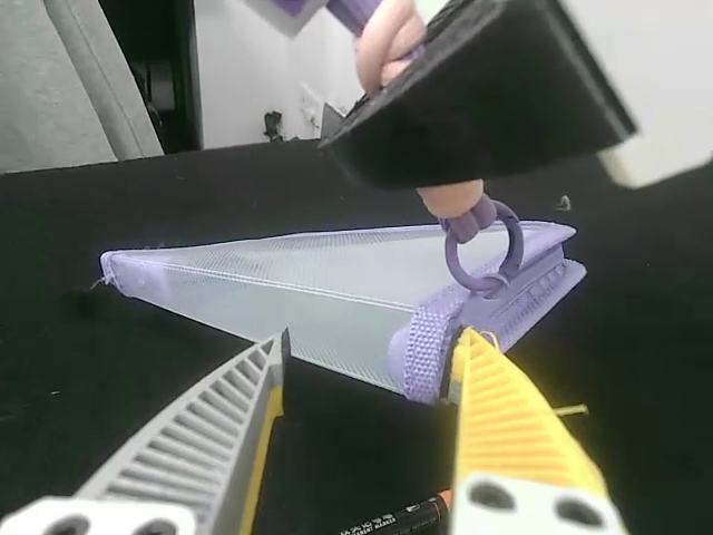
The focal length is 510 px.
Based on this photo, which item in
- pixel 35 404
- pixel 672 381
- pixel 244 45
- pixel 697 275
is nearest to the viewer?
pixel 35 404

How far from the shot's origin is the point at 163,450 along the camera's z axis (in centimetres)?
8.5

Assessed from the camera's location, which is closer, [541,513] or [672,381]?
[541,513]

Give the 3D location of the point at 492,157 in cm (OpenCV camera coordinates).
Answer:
(2.5, -1.7, 8.3)

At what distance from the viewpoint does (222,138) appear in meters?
1.660

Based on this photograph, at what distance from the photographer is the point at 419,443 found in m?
0.248

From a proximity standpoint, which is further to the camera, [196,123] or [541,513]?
[196,123]

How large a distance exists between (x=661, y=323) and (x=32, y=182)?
45.8 cm

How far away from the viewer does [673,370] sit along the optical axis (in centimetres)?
30.2

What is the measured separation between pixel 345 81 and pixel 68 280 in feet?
3.591

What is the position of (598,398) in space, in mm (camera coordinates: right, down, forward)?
(141, 76, 280)

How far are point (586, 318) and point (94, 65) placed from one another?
0.583 m

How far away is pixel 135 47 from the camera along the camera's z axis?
57.98 inches

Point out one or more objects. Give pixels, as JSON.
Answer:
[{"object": "pouch", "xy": [313, 283]}]

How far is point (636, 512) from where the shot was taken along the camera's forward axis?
23.0cm

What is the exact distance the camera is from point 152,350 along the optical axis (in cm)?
27.8

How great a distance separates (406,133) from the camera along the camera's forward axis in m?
0.090

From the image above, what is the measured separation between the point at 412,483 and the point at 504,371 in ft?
0.475
